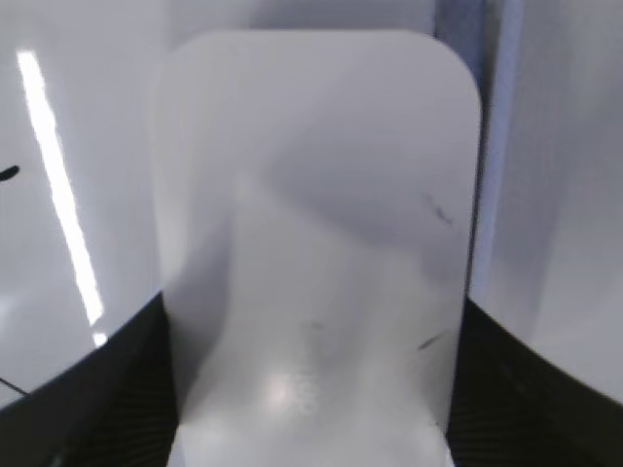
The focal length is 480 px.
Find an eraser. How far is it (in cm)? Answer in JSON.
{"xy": [316, 244], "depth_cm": 9.0}
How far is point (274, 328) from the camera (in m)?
0.095
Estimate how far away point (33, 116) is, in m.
0.120
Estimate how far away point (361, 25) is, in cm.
10.7
